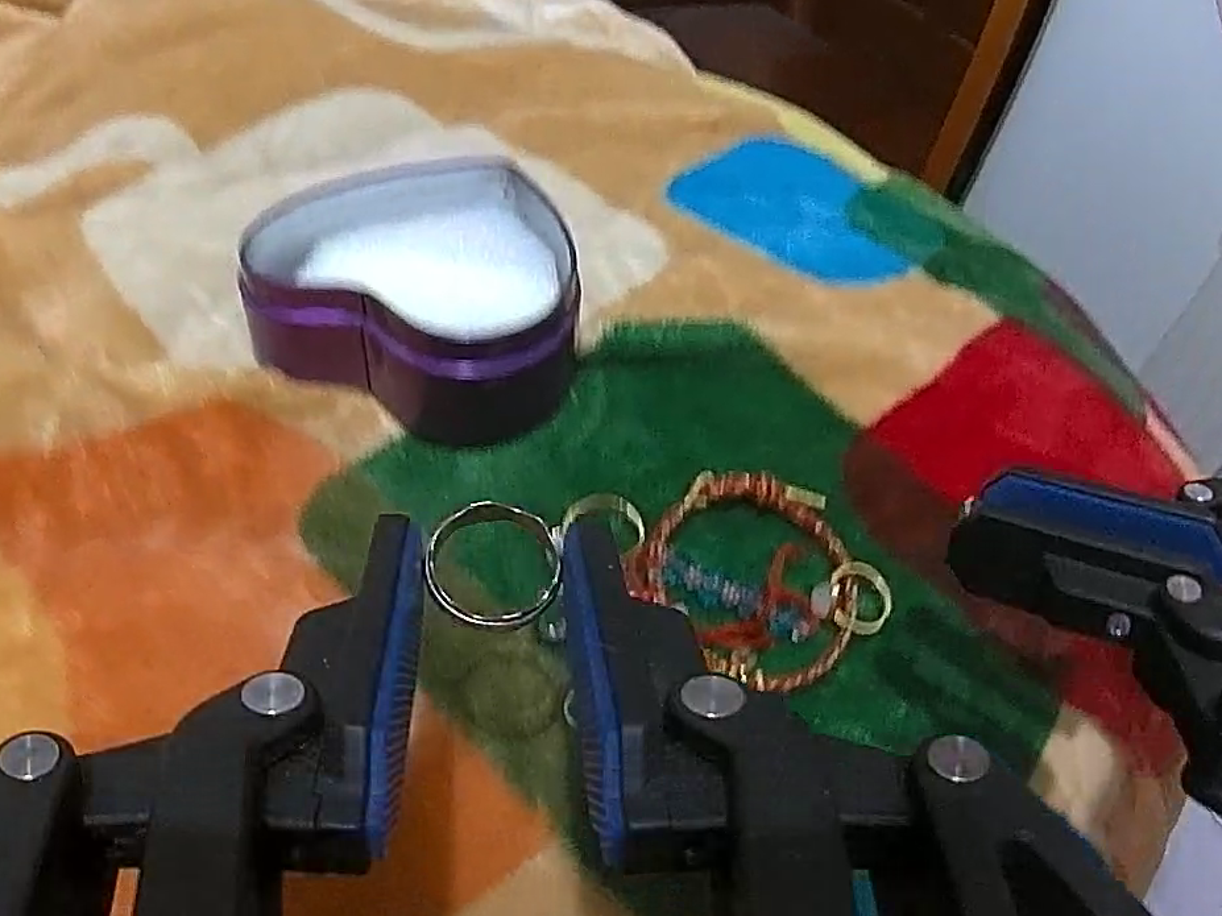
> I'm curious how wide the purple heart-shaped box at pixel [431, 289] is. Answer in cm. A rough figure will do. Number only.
10
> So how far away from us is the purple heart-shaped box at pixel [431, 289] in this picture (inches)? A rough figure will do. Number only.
9
